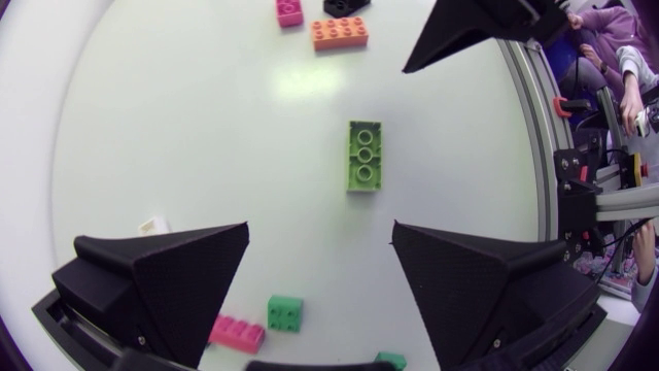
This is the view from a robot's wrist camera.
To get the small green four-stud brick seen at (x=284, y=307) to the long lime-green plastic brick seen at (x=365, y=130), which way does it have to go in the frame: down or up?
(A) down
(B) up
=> (B) up
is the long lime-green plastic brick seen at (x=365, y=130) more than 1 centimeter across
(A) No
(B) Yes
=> (B) Yes
